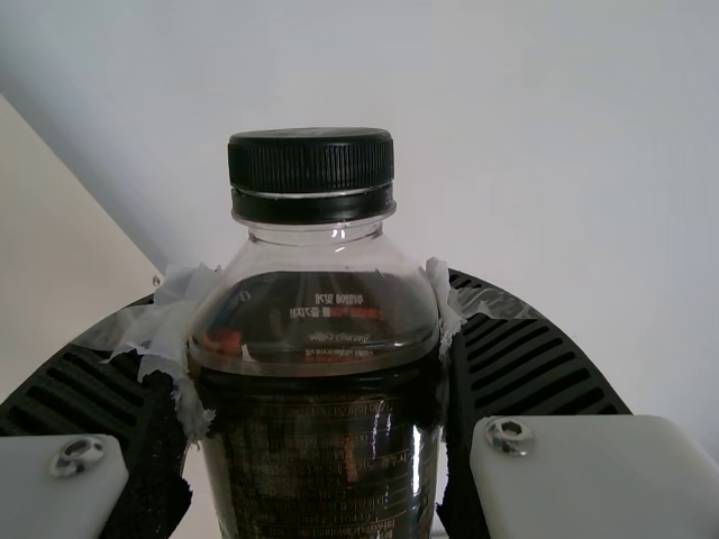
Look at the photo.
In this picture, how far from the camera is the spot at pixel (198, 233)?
Around 66.5 centimetres

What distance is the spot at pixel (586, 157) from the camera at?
Around 54.5 centimetres

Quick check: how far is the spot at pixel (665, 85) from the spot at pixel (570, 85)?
Around 11.8 centimetres

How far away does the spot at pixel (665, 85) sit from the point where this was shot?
Around 50.4 centimetres

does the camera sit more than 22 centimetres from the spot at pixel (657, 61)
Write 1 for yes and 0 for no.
1

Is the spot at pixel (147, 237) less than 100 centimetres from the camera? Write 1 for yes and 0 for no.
1

